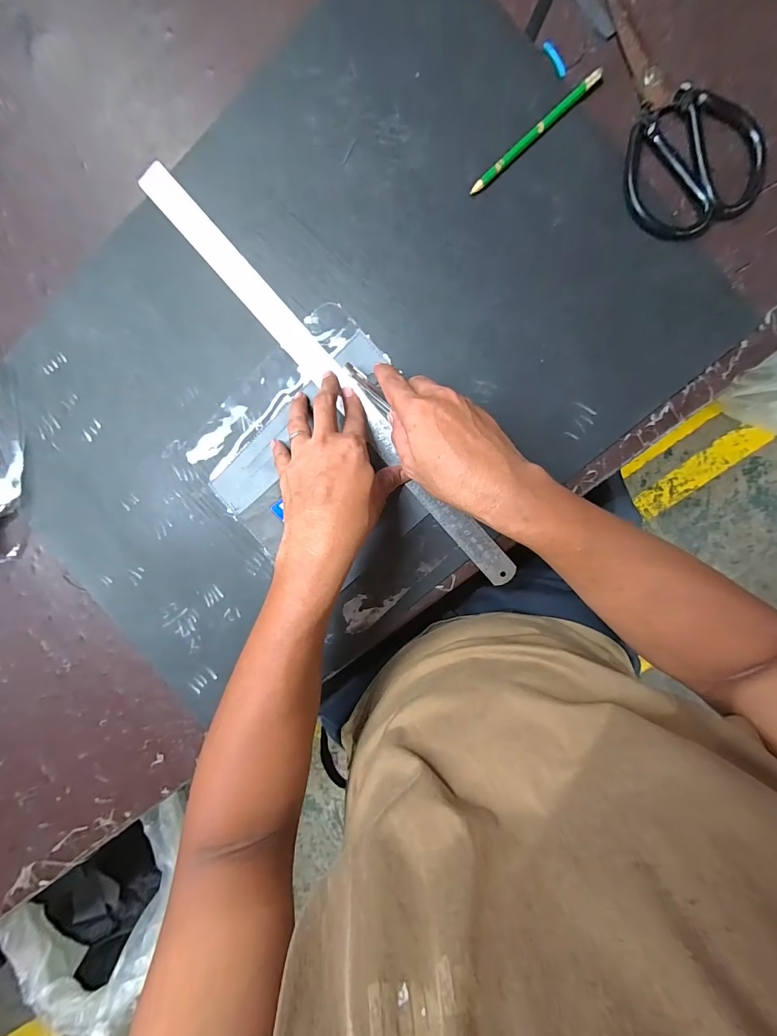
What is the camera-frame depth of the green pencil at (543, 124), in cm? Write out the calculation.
Opposite edges: (469, 193), (602, 71)
Actual size across the view ≈ 15.9 cm
Size in pixels = √((602 - 469)² + (193 - 71)²) = 180 px
Focal length ≈ 390 px
Depth = focal length × actual size / size in pixels = 390 × 15.9 / 180 = 34.5 cm
